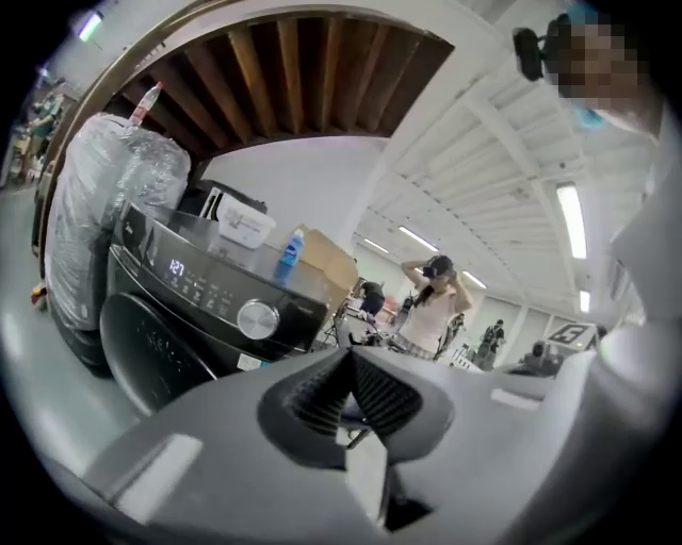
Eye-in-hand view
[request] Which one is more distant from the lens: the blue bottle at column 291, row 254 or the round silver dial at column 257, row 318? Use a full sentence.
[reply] Of the blue bottle at column 291, row 254 and the round silver dial at column 257, row 318, the more remote from the camera is the blue bottle.
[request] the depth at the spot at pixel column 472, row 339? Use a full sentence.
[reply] The range from the camera to the spot at pixel column 472, row 339 is 4.3 m.
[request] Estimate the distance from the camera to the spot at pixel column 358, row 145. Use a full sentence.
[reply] The range from the camera to the spot at pixel column 358, row 145 is 1.6 m.
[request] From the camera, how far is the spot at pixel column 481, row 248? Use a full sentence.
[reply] The distance from the camera to the spot at pixel column 481, row 248 is 2.9 m.
